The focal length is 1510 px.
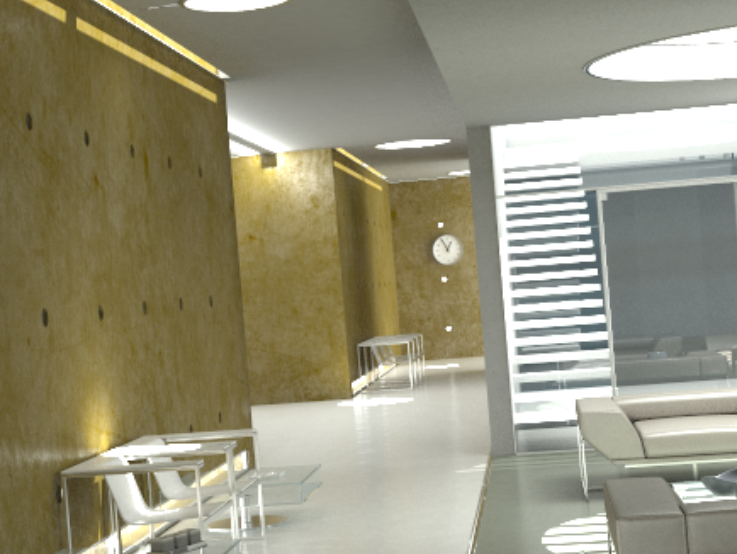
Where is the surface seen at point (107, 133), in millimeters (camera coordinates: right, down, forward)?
(-1574, -866, 9066)

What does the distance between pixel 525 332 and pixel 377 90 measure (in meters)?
3.18

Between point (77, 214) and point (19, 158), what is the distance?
0.92 m

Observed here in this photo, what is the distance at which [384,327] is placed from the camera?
81.6 feet

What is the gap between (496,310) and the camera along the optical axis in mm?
12375

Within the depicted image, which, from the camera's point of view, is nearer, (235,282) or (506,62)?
(506,62)

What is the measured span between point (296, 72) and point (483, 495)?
4.23 metres

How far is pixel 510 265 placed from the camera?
12.4 m

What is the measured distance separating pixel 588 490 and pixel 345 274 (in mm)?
10375

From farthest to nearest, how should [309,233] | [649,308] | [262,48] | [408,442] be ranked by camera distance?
[309,233] > [408,442] > [649,308] > [262,48]

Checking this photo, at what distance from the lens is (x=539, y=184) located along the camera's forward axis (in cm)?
1234

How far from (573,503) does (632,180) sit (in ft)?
11.8

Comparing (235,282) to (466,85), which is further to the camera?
(235,282)

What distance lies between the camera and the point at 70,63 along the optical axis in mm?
8409

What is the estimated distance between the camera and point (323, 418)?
1706cm

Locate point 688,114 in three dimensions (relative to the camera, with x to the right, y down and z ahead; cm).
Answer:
(258, -131, 1221)

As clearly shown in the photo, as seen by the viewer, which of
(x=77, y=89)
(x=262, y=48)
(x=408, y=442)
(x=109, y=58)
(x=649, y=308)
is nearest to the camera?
(x=77, y=89)

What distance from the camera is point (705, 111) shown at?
40.0ft

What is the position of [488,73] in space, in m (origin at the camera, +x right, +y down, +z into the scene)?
(0.72, -1.23, 9.17)

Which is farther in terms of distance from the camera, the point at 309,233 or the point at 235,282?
the point at 309,233

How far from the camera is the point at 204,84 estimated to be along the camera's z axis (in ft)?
39.4

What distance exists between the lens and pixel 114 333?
8.86 metres

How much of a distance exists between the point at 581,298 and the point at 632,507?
672cm
